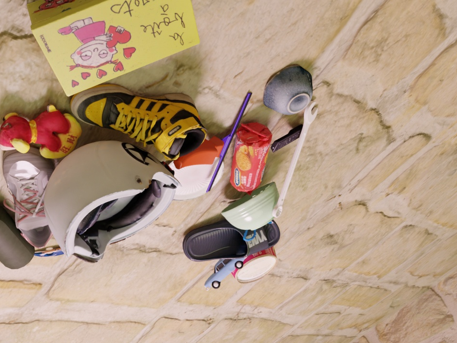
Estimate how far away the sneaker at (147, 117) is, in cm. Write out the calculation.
Edge pixels: (78, 92), (198, 147)
Physical span across the line of sight: about 22.8 cm
Span in the image = sqrt((198 - 78)^2 + (147 - 92)^2) = 132 px
Focal length: about 440 px
Distance = focal length * physical span / span in the image = 440 * 22.8 / 132 = 76.0 cm
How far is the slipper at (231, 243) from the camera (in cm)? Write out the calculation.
Edge pixels: (182, 242), (279, 235)
Physical span across the line of sight: about 25.4 cm
Span in the image = sqrt((279 - 182)^2 + (242 - 235)^2) = 97 px
Distance = focal length * physical span / span in the image = 440 * 25.4 / 97 = 115.2 cm
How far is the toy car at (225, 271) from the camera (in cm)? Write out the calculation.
Edge pixels: (206, 289), (241, 258)
Physical span across the line of sight: about 13.2 cm
Span in the image = sqrt((241 - 206)^2 + (289 - 258)^2) = 47 px
Distance = focal length * physical span / span in the image = 440 * 13.2 / 47 = 123.6 cm
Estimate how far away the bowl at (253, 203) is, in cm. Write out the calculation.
Edge pixels: (225, 218), (277, 189)
Physical span across the line of sight: about 14.4 cm
Span in the image = sqrt((277 - 225)^2 + (218 - 189)^2) = 60 px
Distance = focal length * physical span / span in the image = 440 * 14.4 / 60 = 105.6 cm
